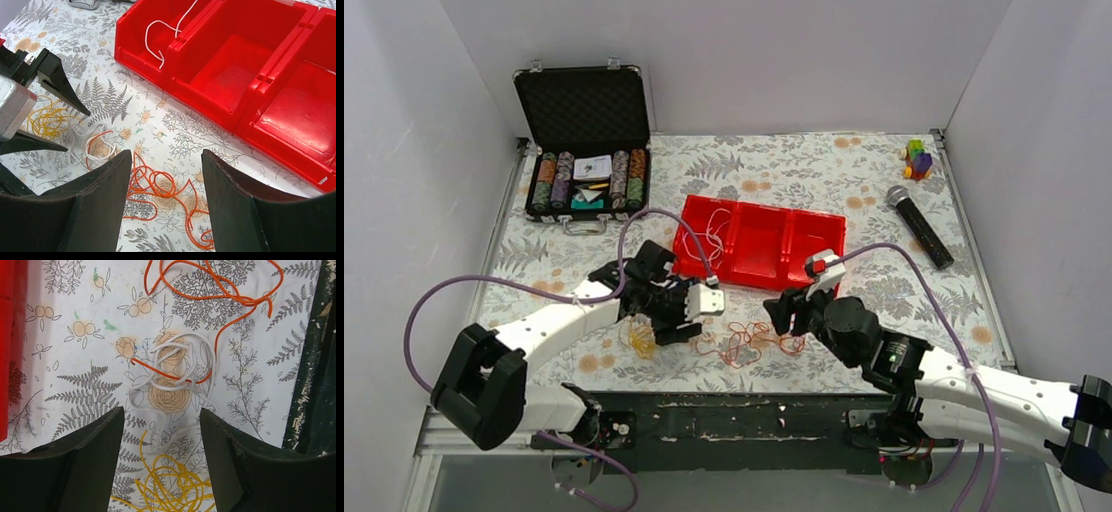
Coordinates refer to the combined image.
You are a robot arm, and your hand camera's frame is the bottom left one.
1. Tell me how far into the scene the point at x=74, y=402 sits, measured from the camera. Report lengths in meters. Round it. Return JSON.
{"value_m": 0.20}
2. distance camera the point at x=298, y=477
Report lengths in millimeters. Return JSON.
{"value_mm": 46}
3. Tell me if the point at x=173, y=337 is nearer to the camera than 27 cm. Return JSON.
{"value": true}
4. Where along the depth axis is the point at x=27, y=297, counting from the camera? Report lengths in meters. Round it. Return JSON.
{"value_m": 0.18}
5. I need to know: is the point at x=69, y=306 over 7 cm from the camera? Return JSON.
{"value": true}
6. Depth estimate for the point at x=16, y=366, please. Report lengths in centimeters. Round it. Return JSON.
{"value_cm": 19}
